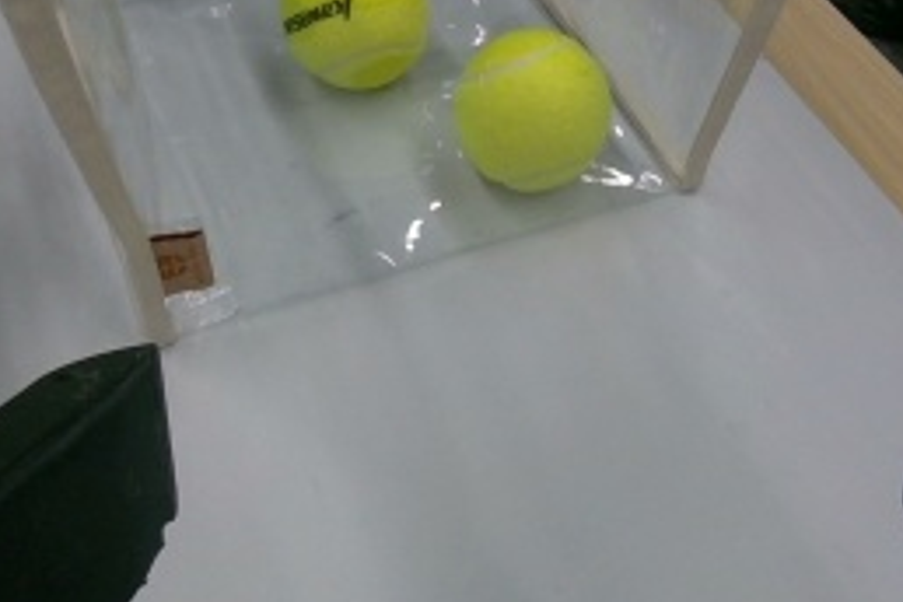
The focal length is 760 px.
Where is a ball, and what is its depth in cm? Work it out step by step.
Position in the image: (355, 8)
Edges: (281, 10), (428, 10)
Apparent size = 428 - 281 = 147 px
Actual size ≈ 6.6 cm
Distance = focal length × actual size / apparent size = 760 × 6.6 / 147 = 34.1 cm
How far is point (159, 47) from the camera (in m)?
0.371
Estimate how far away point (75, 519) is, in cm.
6.8
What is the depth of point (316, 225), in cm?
32.6
